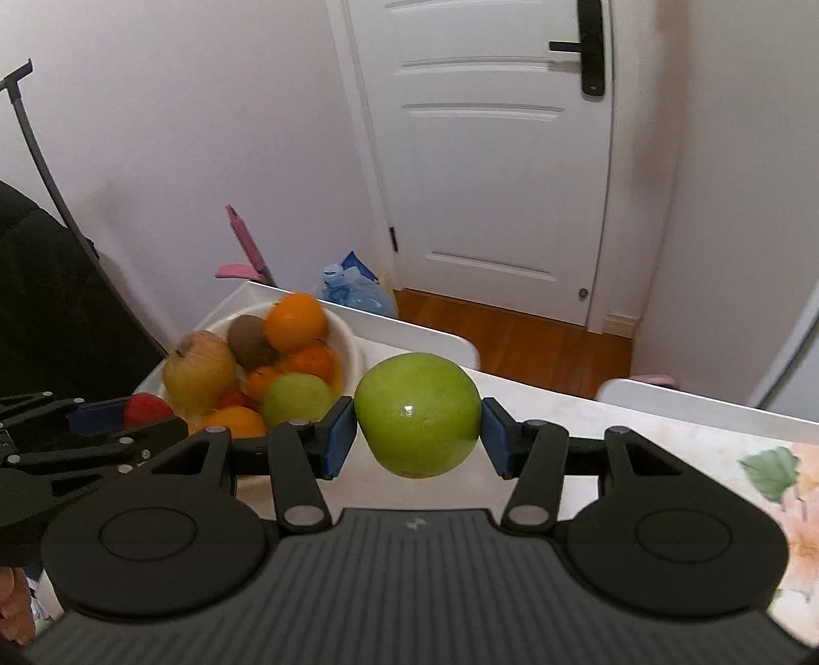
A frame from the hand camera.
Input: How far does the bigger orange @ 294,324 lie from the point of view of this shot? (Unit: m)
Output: 0.312 meters
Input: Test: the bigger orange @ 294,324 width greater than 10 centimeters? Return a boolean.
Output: false
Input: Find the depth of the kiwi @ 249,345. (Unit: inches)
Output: 13.1 inches
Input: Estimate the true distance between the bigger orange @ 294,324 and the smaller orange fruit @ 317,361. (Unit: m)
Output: 0.036 meters
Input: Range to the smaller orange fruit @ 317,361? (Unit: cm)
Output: 31.2 centimeters
